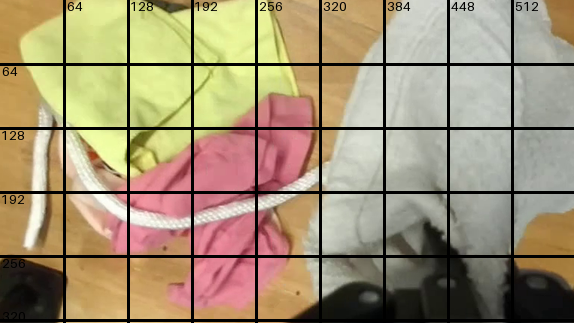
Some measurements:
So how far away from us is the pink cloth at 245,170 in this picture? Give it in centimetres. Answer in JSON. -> {"estimate_cm": 51.5}
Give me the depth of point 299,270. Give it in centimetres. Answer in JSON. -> {"estimate_cm": 63.4}
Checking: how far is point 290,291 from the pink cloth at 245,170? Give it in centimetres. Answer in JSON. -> {"estimate_cm": 19.7}
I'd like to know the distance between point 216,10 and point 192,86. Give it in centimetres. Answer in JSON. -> {"estimate_cm": 8.4}
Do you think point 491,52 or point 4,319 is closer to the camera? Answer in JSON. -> {"estimate": "point 491,52"}
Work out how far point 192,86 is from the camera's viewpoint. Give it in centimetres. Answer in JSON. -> {"estimate_cm": 54.1}
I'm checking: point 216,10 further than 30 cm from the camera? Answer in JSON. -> {"estimate": true}
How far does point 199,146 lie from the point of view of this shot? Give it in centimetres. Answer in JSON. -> {"estimate_cm": 51.2}
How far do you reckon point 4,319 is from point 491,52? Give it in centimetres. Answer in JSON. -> {"estimate_cm": 61.1}
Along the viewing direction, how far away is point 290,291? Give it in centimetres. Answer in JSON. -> {"estimate_cm": 64.4}
